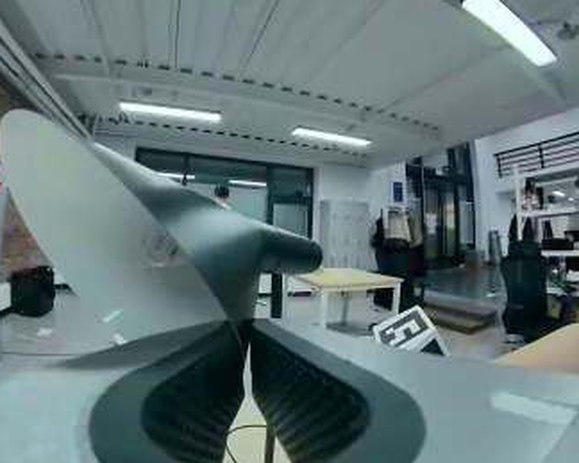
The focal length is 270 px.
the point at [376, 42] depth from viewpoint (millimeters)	2014
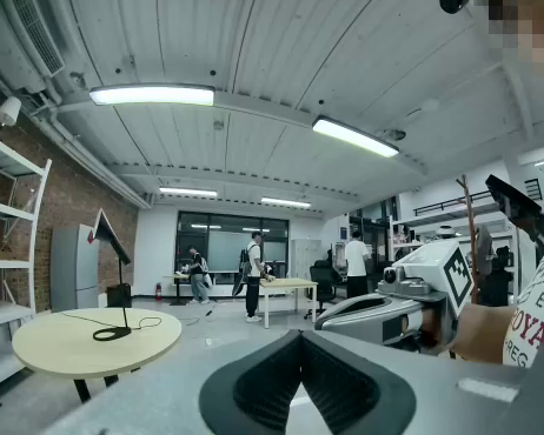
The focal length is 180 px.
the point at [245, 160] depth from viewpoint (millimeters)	3137
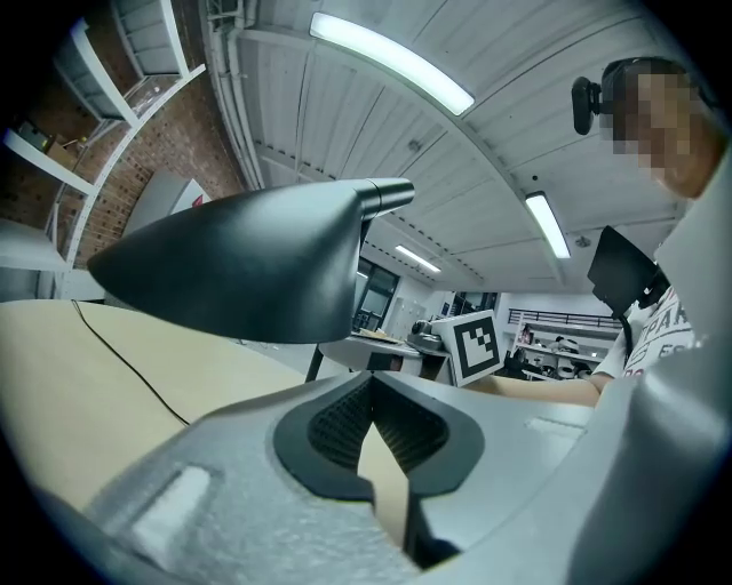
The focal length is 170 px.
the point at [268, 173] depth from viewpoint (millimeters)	2828
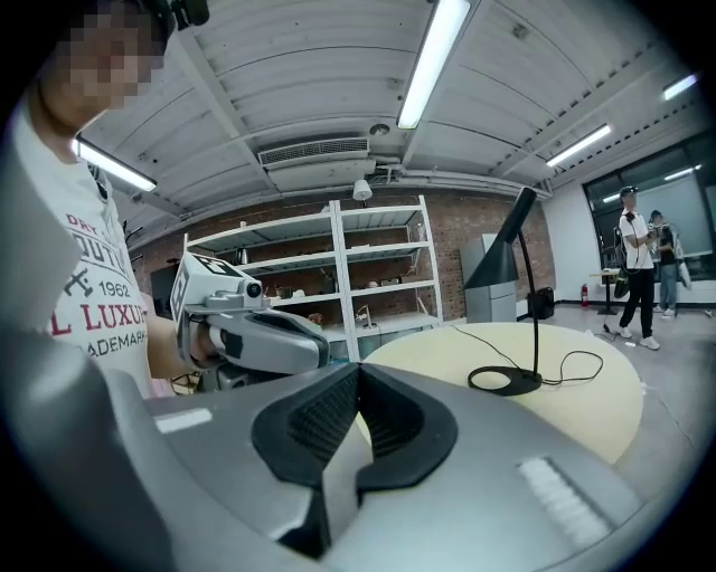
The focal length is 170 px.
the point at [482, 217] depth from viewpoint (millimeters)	2475
